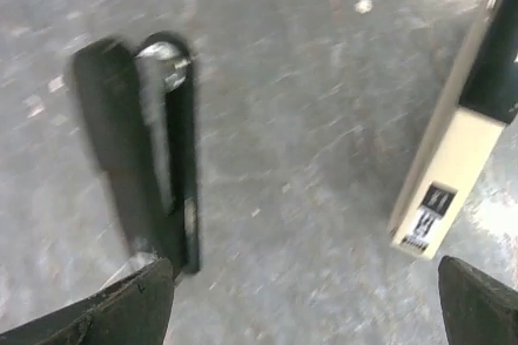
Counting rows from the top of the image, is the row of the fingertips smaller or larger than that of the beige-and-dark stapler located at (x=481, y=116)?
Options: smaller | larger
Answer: larger
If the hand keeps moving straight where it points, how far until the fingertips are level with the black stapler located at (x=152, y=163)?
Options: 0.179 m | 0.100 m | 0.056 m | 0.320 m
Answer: 0.100 m
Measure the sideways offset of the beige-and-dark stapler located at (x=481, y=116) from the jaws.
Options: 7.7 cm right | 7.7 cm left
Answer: 7.7 cm right
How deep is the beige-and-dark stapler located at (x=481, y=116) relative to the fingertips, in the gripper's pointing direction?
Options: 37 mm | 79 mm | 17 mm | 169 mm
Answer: 79 mm
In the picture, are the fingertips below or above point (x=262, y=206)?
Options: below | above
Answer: below
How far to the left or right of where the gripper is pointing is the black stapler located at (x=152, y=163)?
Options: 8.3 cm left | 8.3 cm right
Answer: 8.3 cm left
